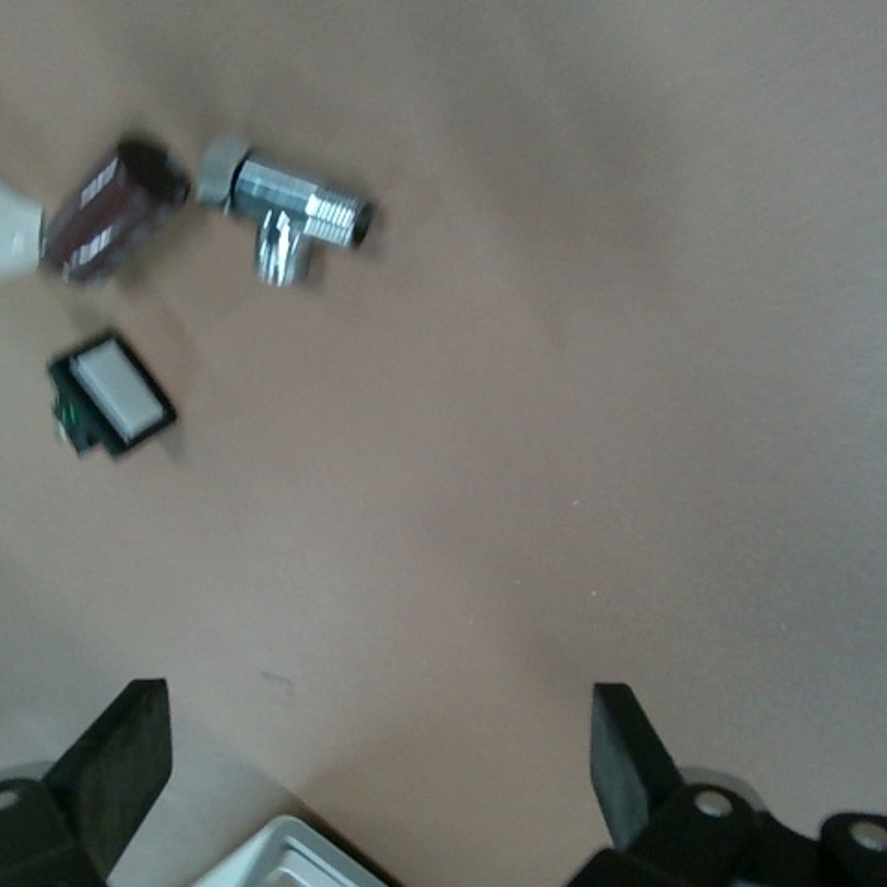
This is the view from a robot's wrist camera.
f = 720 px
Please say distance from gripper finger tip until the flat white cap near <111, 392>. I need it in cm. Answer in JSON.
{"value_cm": 21.0}
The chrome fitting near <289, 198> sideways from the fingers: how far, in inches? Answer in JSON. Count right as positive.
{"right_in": -1.4}
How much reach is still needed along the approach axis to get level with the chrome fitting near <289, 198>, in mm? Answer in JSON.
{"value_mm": 83}
